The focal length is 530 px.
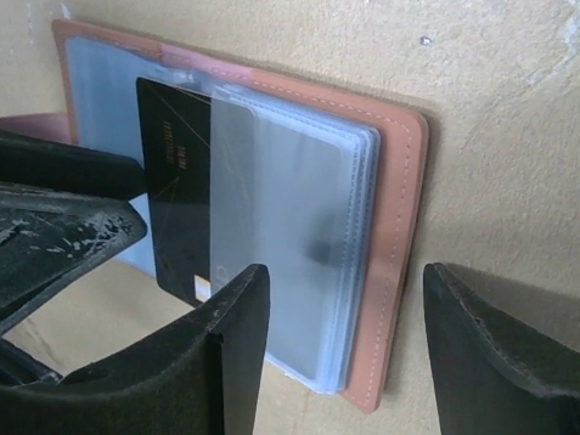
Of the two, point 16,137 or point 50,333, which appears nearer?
point 16,137

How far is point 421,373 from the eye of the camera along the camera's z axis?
0.166m

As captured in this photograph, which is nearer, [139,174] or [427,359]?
[427,359]

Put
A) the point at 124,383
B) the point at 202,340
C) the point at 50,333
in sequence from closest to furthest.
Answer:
the point at 124,383 < the point at 202,340 < the point at 50,333

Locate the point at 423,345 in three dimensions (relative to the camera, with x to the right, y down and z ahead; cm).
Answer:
(4.2, 4.0, 16.1)

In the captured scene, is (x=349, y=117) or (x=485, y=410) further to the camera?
(x=349, y=117)

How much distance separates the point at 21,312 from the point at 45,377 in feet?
0.799

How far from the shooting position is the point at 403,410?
0.584 feet

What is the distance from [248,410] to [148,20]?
0.134 m

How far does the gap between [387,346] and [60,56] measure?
174mm

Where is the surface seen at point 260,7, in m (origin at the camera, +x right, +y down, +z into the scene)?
(-0.008, -0.060, 0.153)

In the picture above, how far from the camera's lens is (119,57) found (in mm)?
191

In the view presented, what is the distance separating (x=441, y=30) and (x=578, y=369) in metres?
0.083

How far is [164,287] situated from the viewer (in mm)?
220

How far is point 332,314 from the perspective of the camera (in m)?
0.166

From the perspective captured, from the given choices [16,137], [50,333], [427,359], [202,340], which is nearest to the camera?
[202,340]

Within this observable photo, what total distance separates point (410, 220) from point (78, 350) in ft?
0.891

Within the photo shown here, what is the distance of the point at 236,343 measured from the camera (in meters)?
0.107

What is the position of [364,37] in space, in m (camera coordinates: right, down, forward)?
(0.019, -0.047, 0.135)

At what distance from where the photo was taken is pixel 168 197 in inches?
7.76

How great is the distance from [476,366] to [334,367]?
9.4 cm

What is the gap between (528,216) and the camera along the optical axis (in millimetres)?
124

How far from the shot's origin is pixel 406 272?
153 mm
